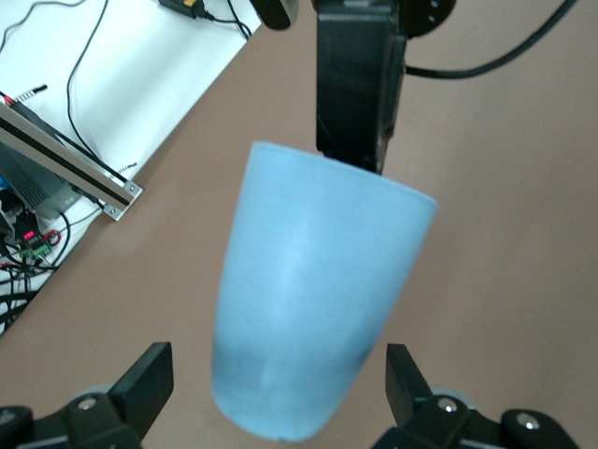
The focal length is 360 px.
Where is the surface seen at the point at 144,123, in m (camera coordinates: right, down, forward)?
(-0.333, -0.221, 0.760)

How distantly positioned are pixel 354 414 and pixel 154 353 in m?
0.529

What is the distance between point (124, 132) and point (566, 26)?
94.5 cm

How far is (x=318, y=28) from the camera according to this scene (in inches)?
6.05

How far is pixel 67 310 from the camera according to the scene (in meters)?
0.666

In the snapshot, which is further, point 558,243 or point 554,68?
point 554,68

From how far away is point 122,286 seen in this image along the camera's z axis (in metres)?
0.669

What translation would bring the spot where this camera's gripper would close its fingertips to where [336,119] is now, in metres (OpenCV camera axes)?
(0.027, -0.115, 0.010)

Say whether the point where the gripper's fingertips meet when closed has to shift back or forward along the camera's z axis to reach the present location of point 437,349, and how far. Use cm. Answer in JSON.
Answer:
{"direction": "forward", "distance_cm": 43.3}

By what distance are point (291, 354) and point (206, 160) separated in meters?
0.639

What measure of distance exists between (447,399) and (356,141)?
4.70 inches

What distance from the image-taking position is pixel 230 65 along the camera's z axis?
2.566 ft

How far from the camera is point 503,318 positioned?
1.975ft

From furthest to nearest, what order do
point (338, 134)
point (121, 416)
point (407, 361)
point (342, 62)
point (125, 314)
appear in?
point (125, 314), point (338, 134), point (342, 62), point (407, 361), point (121, 416)

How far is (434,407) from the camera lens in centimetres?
10.5

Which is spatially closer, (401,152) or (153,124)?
(401,152)

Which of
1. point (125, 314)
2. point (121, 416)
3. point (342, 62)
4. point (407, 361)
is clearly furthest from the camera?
point (125, 314)

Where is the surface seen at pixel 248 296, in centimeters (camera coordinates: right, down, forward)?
(-2.2, 2.8, 14.6)

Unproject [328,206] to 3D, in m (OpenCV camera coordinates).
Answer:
(0.010, -0.008, 0.133)

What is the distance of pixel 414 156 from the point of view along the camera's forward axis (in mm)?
693

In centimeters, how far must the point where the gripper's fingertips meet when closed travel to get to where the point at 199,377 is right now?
51.6

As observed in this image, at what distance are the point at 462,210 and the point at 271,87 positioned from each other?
455 mm

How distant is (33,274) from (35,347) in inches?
5.41

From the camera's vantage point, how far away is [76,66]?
32.23 inches

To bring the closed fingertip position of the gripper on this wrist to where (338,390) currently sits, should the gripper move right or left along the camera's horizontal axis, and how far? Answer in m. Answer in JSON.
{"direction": "right", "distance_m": 0.026}

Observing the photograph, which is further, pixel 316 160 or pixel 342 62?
pixel 342 62

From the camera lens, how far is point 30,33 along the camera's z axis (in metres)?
0.856
